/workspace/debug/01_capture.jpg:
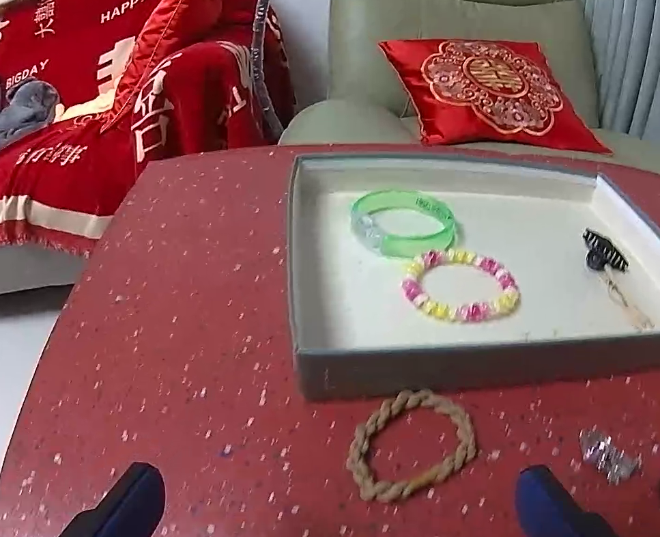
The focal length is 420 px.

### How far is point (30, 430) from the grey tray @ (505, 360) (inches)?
9.9 in

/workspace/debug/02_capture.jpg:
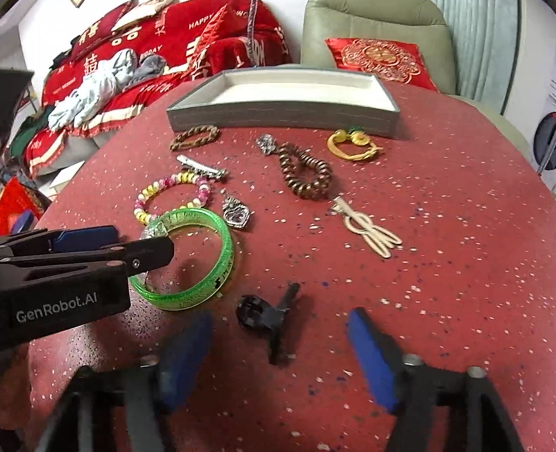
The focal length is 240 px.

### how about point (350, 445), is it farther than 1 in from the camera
yes

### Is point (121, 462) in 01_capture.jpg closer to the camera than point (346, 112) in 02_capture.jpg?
yes

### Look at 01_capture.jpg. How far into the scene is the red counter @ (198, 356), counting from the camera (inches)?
8.6 in

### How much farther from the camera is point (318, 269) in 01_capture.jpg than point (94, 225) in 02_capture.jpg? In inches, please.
3.0 in

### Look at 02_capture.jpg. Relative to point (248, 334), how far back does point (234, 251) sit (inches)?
1.5 in

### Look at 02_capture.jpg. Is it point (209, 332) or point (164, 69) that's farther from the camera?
point (164, 69)

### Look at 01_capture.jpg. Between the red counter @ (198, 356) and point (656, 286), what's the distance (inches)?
13.4 in

